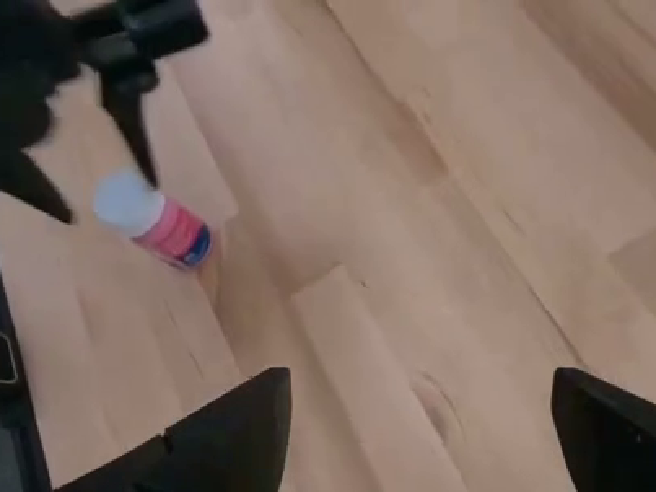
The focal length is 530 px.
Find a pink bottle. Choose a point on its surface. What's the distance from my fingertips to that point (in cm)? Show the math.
Where the fingertips would meet: at (430, 388), depth ≈ 10.9 cm
Pink bottle: at (145, 214), depth ≈ 31.3 cm
Forward = object depth - fingertip depth = 31.3 - 10.9 = 20.4 cm
Right of the fingertips ≈ -14.9 cm
Down from the fingertips ≈ -6.8 cm
Distance = sqrt(forward^2 + right^2 + down^2) = sqrt(20.4^2 + (-14.9)^2 + (-6.8)^2) = 26.2 cm
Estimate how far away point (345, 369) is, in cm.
33.1
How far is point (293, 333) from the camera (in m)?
0.347
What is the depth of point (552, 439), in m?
0.292
